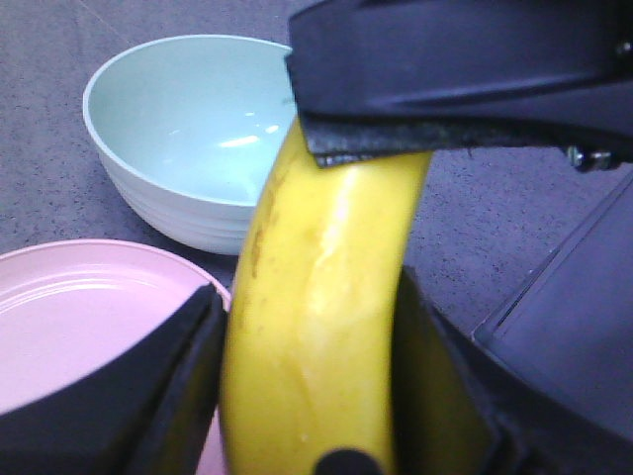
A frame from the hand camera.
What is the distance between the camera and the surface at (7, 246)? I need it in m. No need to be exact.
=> Approx. 0.33 m
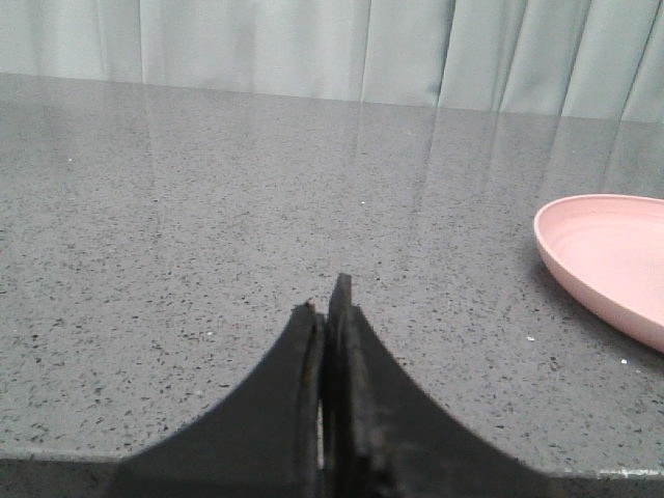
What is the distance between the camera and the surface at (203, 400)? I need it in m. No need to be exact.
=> Approx. 0.21 m
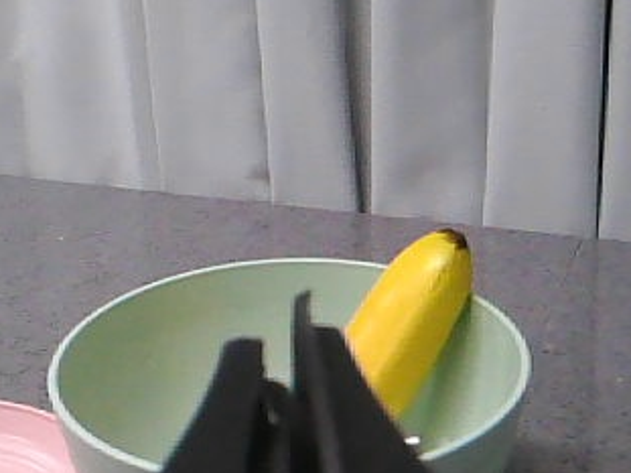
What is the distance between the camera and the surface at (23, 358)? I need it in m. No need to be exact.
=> Approx. 0.64 m
